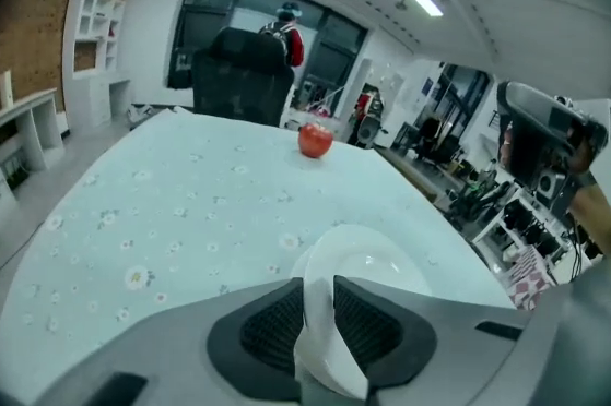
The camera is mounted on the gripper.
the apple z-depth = 351 millimeters
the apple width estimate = 79 millimeters
